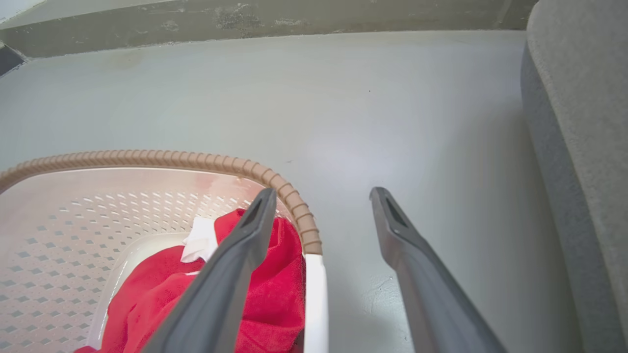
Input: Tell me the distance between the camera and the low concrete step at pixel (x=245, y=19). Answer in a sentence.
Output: Its depth is about 39.9 centimetres.
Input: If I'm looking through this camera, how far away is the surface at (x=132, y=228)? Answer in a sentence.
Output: I'd estimate 25.0 centimetres.
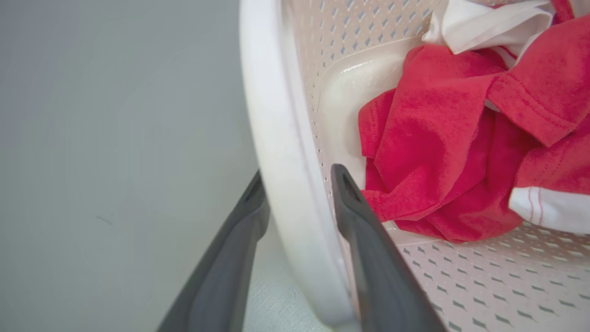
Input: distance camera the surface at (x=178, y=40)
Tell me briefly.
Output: Approximately 21.5 centimetres.
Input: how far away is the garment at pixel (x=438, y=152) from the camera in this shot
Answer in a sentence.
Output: I'd estimate 14.0 centimetres.
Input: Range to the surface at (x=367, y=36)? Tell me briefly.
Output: Estimated at 17.7 centimetres.
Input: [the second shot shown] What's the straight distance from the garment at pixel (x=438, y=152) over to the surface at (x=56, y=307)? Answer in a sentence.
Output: I'd say 36.5 centimetres.
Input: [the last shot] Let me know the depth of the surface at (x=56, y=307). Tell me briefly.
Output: Approximately 20.3 centimetres.
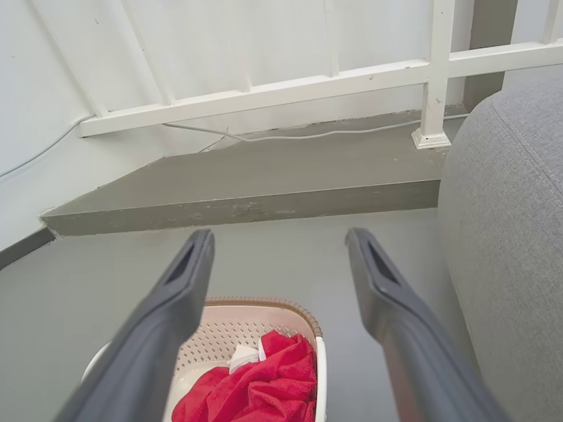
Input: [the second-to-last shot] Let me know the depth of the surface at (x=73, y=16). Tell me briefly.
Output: 21.9 centimetres or so.
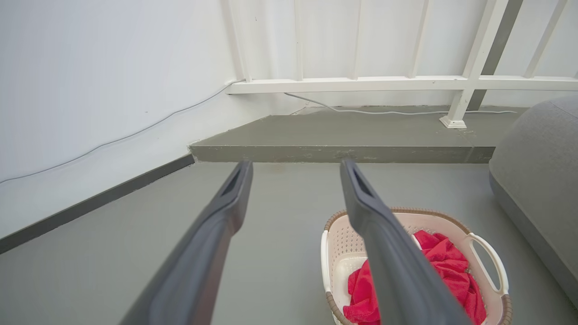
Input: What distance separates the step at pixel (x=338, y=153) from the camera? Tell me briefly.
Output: Depth: 77.3 centimetres.
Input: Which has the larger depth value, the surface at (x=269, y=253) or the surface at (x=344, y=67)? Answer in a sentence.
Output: The surface at (x=344, y=67) is farther.
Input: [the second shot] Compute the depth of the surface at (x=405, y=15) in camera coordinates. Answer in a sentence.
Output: Its depth is about 17.0 centimetres.
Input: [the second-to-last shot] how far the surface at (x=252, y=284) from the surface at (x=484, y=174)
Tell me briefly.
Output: Somewhere around 43.3 centimetres.
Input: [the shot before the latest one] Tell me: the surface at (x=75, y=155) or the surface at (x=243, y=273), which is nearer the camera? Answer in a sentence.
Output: The surface at (x=243, y=273) is the nearer one.
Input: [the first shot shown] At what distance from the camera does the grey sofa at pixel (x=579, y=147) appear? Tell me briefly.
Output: About 14.8 centimetres.
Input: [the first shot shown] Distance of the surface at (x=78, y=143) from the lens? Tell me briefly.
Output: Roughly 37.5 centimetres.
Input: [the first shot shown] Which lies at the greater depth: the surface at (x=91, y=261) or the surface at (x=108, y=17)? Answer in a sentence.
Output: The more distant is the surface at (x=108, y=17).
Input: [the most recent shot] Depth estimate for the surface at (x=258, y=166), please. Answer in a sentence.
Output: It's about 81.5 centimetres away.
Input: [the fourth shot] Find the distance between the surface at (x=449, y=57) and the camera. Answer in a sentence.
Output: I'd estimate 87.3 centimetres.
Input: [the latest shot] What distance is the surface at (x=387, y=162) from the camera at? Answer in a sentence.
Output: It's about 77.1 centimetres away.
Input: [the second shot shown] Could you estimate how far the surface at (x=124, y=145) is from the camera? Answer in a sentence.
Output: The surface at (x=124, y=145) sits about 21.0 centimetres away.
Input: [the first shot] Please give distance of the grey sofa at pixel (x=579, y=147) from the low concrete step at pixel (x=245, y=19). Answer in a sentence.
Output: I get 45.2 centimetres.
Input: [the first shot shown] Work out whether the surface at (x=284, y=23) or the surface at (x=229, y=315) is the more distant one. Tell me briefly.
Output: Farther: the surface at (x=284, y=23)
